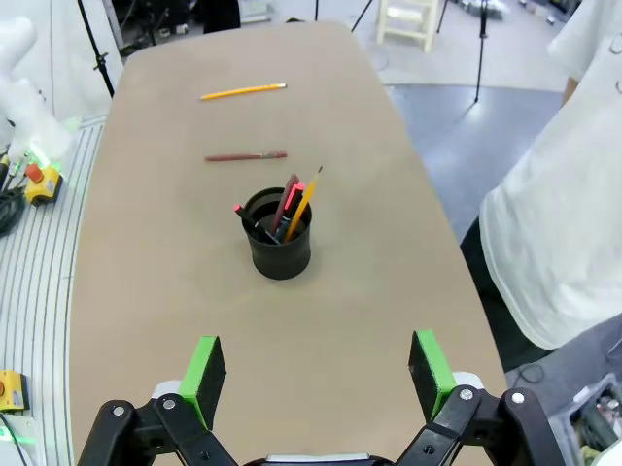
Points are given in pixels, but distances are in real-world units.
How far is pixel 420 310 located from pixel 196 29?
9.819 feet

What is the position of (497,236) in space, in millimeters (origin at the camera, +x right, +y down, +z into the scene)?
(346, -13, 598)

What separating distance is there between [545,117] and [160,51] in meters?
2.63

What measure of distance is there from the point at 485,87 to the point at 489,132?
55.5 centimetres

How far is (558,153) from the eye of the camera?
42.9cm

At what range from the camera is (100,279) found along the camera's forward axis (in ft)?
1.55

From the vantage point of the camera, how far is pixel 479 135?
199.9 centimetres

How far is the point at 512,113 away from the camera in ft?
7.04

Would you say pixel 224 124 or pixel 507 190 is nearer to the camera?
pixel 507 190

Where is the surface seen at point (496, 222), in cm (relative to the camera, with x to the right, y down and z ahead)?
(34.5, -3.8, 60.0)

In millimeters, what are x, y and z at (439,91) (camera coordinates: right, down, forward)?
(895, -1059, 2204)

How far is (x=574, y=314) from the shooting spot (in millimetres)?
452

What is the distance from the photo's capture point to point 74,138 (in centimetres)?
80.4

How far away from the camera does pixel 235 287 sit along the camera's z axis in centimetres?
47.2

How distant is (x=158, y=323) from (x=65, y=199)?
0.52m

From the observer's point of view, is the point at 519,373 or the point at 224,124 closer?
the point at 224,124

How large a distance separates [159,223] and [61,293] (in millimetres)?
314

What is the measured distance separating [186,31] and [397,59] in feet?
5.72

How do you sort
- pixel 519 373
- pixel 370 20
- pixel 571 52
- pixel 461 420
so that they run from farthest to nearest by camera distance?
1. pixel 370 20
2. pixel 519 373
3. pixel 571 52
4. pixel 461 420

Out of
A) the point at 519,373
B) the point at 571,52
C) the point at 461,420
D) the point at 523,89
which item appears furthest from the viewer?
the point at 523,89

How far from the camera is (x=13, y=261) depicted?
2.040 ft

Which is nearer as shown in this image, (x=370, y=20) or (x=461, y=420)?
(x=461, y=420)

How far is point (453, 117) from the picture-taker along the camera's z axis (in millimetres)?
2070
